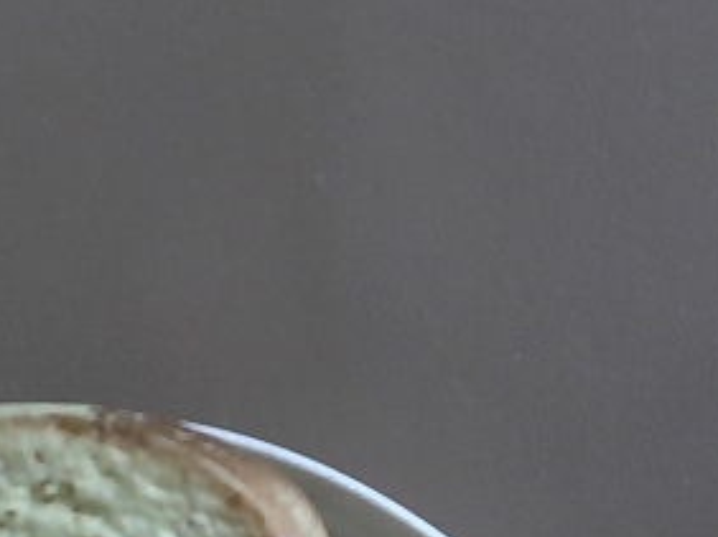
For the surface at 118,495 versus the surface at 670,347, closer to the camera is the surface at 118,495.
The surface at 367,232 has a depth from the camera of 221mm.
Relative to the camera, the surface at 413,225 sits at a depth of 220mm.
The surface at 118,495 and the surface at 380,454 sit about 69mm from each other.
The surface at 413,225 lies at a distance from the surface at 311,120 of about 29mm.
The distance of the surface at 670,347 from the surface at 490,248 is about 35mm.
